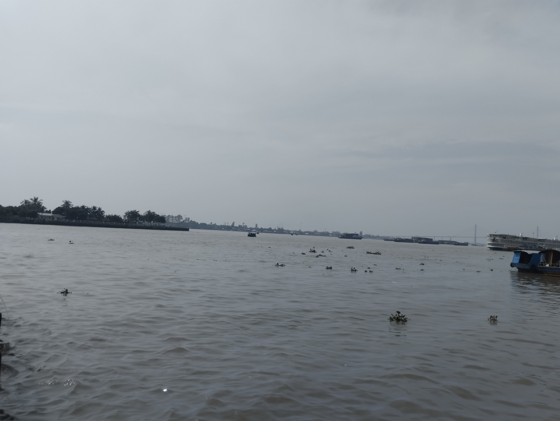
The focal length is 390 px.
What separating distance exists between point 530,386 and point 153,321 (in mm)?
13842

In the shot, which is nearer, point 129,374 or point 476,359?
point 129,374

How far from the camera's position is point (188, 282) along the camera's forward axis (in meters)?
29.1

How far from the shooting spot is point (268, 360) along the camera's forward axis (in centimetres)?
1233

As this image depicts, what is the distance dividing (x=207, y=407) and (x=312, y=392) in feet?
9.04

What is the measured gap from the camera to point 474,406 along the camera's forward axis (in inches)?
385

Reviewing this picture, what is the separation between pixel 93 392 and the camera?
9.55 m

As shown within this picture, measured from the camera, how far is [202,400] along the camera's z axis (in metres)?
9.36

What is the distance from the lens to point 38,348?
501 inches

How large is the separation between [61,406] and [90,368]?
2371 millimetres

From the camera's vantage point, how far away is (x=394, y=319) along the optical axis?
18.8 metres

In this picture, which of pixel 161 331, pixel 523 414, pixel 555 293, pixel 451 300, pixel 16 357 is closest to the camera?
pixel 523 414

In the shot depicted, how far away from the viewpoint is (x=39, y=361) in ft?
38.0

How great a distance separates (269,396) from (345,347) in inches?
208

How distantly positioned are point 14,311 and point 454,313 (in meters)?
22.5

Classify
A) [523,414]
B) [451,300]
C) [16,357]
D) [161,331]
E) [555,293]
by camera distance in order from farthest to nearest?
1. [555,293]
2. [451,300]
3. [161,331]
4. [16,357]
5. [523,414]

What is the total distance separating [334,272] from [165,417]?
1359 inches

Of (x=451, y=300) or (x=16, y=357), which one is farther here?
(x=451, y=300)

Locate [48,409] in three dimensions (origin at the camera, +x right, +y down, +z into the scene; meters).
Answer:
(-5.17, 4.45, 8.66)

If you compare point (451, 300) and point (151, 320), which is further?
point (451, 300)

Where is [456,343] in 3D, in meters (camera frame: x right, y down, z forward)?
(7.03, 5.33, 15.44)

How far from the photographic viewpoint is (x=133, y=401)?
9172 millimetres

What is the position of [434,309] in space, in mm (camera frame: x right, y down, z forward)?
(9139, 5877, 22953)
